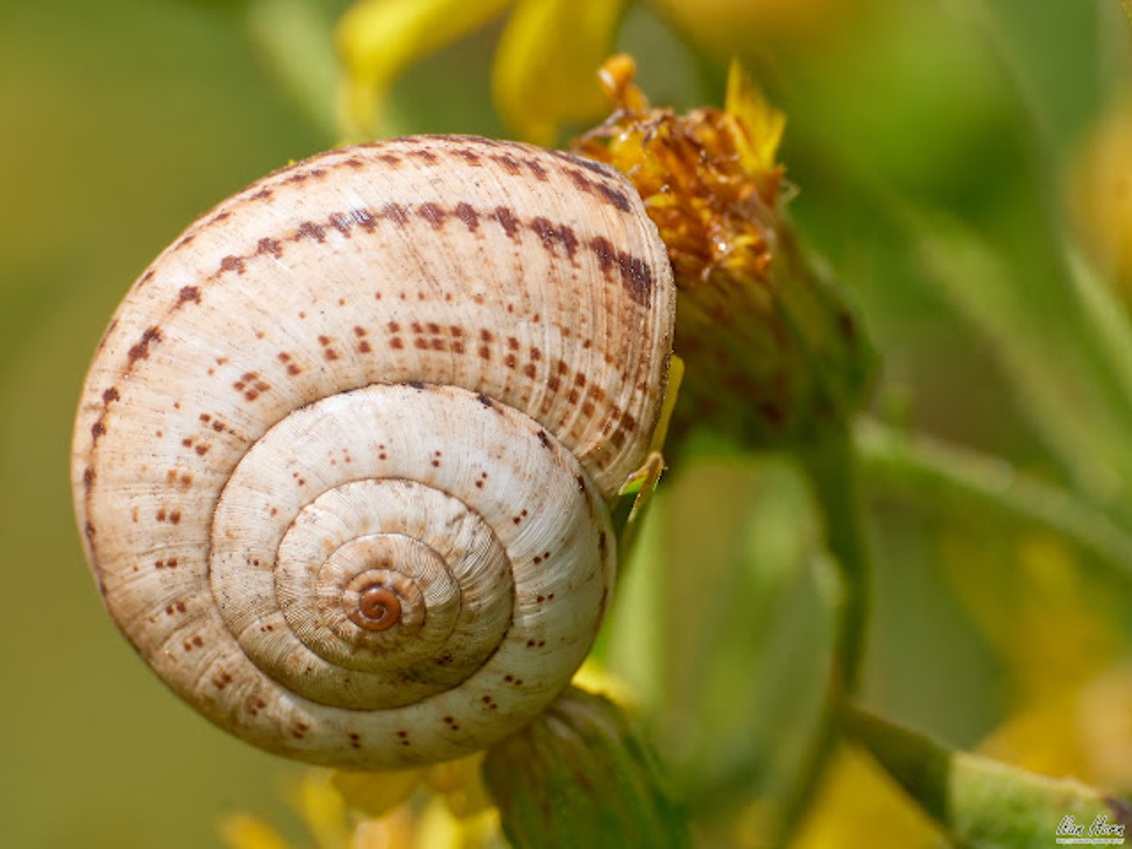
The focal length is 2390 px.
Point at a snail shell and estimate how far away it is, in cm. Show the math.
Position in the image: (375, 444)
Edges: (211, 715), (556, 152)
Size in pixels = √((556 − 211)² + (715 − 152)²) = 660 px
Real size ≈ 1.4 cm
Distance from the camera = focal length × real size ÷ size in pixels = 2390 × 1.4 ÷ 660 = 5.1 cm
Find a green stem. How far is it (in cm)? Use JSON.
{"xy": [844, 549], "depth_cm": 6.0}
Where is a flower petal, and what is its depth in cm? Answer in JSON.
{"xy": [754, 121], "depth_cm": 5.6}
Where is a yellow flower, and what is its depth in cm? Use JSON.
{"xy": [734, 266], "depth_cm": 5.4}
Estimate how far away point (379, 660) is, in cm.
5.0
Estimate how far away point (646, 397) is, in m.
0.05
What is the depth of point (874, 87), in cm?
6.9
